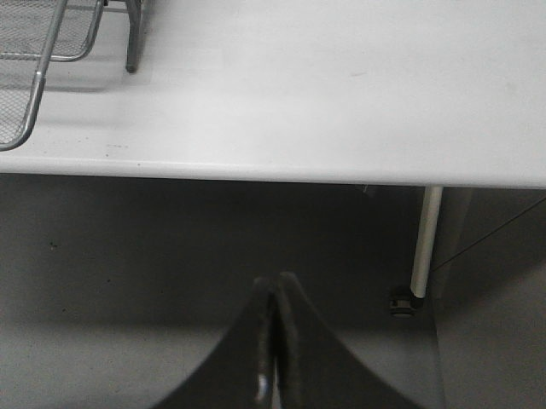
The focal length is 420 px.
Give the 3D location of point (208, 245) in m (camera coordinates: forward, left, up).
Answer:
(1.154, 0.170, -0.141)

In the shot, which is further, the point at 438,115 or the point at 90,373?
the point at 90,373

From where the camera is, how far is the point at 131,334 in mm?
1058

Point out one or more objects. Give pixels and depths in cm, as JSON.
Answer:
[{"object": "tabletop", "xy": [342, 94], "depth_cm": 45.2}]

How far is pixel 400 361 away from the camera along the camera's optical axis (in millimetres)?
1049

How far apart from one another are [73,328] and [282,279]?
1.114 metres

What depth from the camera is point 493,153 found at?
1.409 feet

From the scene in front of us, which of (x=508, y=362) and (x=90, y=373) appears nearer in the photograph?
(x=508, y=362)

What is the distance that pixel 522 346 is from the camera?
24.29 inches

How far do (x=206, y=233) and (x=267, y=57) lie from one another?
76.5 cm

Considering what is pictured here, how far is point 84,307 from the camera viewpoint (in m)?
1.082

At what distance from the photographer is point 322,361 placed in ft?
0.235

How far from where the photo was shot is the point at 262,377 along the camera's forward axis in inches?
2.65

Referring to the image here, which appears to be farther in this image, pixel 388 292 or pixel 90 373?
pixel 388 292

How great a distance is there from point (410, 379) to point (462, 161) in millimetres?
792

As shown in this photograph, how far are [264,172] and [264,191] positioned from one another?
808 mm

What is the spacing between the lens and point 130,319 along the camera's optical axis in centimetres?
107.3

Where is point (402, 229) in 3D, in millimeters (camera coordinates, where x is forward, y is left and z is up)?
(1196, -375, -99)
